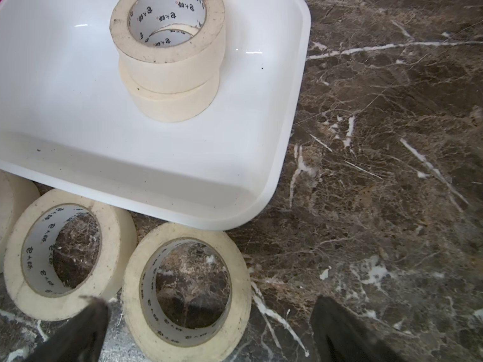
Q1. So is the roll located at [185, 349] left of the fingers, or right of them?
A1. I'd say left.

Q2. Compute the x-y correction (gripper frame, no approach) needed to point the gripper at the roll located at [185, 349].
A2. Move the gripper 2.3 centimeters left and 9.6 centimeters down.

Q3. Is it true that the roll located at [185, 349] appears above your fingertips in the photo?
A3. No.

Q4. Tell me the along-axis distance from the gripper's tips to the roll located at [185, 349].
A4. Looks like 3.6 centimeters.

